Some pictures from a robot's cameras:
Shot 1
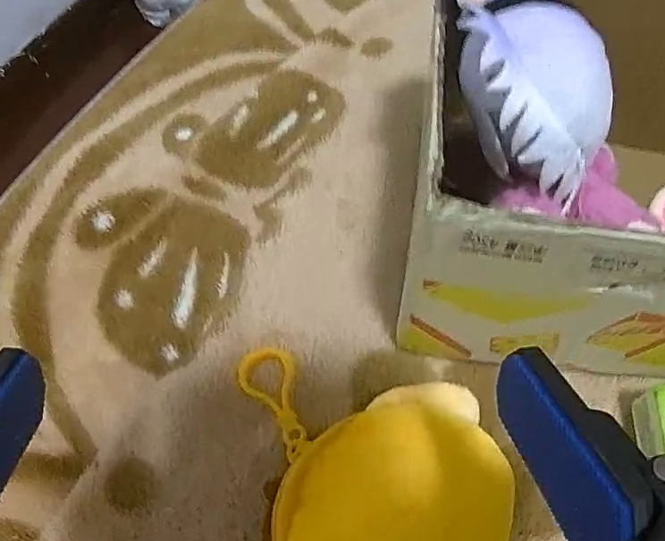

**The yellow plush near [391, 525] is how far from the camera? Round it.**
0.15 m.

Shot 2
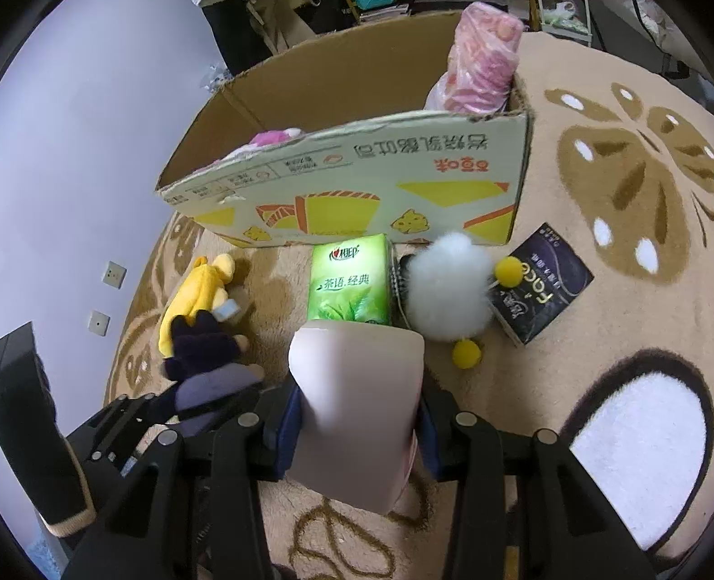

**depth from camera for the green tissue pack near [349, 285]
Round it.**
0.17 m.

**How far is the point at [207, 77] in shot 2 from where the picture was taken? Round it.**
0.79 m.

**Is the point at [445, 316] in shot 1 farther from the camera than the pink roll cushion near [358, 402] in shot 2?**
Yes.

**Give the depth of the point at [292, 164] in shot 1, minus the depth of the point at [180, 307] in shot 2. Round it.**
0.10 m.

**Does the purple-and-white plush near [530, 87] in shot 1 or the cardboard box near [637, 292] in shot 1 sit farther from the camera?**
The cardboard box.

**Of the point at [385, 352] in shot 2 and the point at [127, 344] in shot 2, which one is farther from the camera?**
The point at [127, 344] in shot 2.

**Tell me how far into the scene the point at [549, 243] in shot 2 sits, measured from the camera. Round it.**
0.14 m.

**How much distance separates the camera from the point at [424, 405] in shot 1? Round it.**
0.19 m.

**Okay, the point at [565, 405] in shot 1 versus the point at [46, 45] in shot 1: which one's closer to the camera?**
The point at [565, 405] in shot 1.

